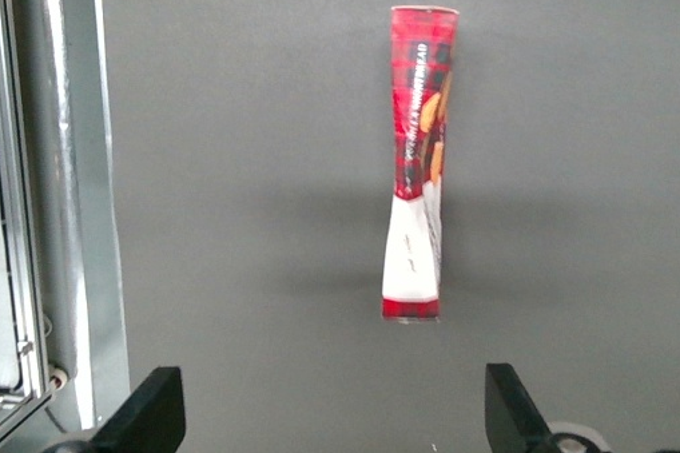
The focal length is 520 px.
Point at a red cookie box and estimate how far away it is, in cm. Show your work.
Pixel: (418, 162)
Opposite edges: (415, 316), (424, 5)
Size in pixels = √((424 − 415)² + (316 − 5)²) = 311 px
True size ≈ 20.5 cm
Distance = focal length × true size ÷ size in pixels = 520 × 20.5 ÷ 311 = 34.3 cm
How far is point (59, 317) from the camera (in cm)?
127.9
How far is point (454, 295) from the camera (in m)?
0.469
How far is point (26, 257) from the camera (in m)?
1.205
